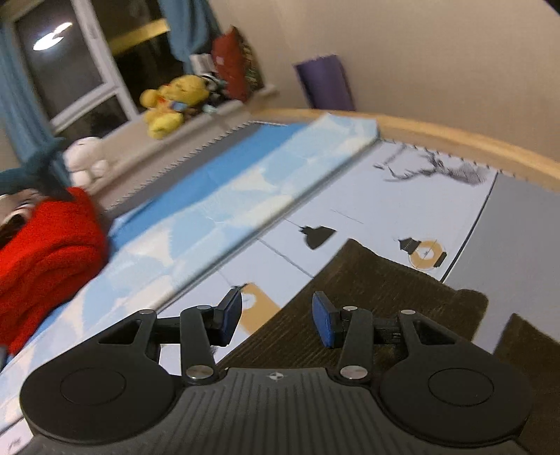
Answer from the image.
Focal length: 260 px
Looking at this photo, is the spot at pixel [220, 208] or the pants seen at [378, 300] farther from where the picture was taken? The spot at pixel [220, 208].
